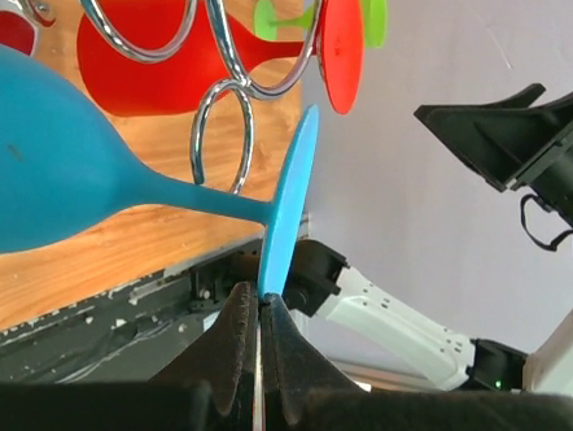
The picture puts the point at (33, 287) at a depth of 39 centimetres.
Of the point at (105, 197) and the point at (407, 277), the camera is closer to the point at (105, 197).
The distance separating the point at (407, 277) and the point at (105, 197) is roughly 82 centimetres.
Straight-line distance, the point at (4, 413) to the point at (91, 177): 14 centimetres.
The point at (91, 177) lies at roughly 16 centimetres from the camera.
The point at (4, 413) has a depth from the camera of 3 centimetres.
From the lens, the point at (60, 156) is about 15 centimetres away.
